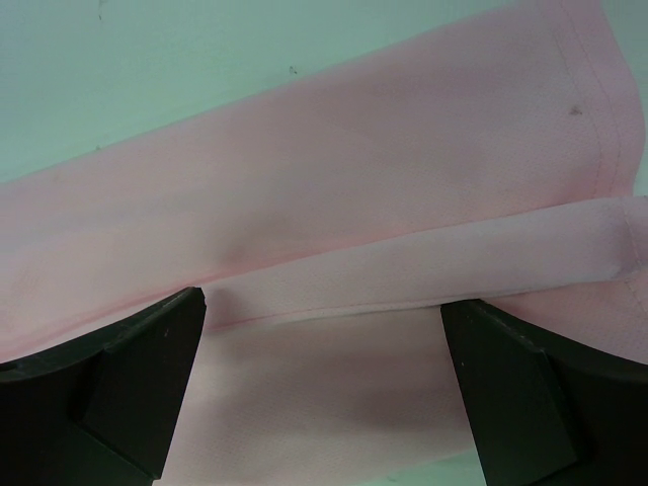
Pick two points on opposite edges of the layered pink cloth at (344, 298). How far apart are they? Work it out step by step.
Physical span: about 16.0 cm
Edge pixels: (270, 91), (404, 465)
Span in pixels = sqrt((404 - 270)^2 + (465 - 91)^2) = 397 px
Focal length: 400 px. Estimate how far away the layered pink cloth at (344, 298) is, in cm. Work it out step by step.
Distance from the camera = focal length * physical span / span in pixels = 400 * 16.0 / 397 = 16.1 cm
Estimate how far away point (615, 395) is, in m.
0.060
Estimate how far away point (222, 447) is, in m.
0.155
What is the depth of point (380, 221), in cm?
15.8
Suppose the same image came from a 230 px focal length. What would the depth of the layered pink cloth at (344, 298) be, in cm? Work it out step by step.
Distance from the camera = focal length * physical span / span in pixels = 230 * 16.0 / 397 = 9.3 cm
